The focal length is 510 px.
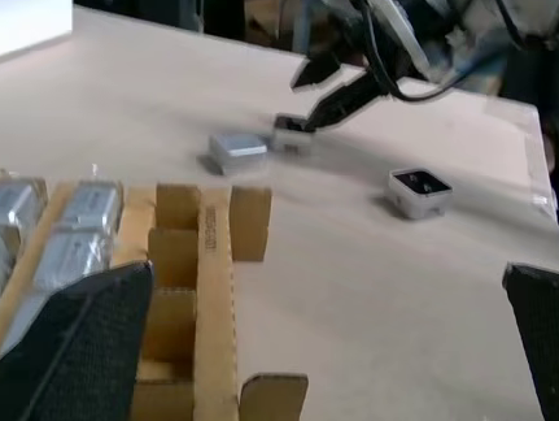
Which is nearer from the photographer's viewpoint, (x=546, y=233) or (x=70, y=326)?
(x=70, y=326)

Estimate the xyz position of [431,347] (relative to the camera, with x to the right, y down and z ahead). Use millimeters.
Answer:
(80, 73, 267)

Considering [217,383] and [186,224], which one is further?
[186,224]

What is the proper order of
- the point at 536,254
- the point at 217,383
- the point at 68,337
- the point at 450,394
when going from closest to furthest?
the point at 68,337 → the point at 217,383 → the point at 450,394 → the point at 536,254

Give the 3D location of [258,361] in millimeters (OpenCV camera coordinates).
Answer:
(-10, 73, 243)

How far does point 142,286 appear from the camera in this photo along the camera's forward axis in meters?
0.096

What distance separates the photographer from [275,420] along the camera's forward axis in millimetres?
194

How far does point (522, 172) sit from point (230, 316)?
0.378 m

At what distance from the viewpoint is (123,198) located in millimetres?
283

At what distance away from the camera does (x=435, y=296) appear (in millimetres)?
305

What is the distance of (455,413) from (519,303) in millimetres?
159

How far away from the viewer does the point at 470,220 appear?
1.294ft

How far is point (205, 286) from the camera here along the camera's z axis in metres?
0.227

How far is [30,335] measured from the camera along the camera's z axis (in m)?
0.068

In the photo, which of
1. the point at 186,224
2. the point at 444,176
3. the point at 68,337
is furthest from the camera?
the point at 444,176

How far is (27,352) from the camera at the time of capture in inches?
2.53

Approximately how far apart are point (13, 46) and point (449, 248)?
0.543 m

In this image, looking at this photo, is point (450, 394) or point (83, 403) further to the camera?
point (450, 394)

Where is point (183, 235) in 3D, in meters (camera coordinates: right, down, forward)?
(-0.049, 0.013, 0.260)

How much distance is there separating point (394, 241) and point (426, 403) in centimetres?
13.9

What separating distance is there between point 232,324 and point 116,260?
0.220 ft

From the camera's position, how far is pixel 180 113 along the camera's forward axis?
1.653 ft

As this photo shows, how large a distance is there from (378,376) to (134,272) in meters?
0.184
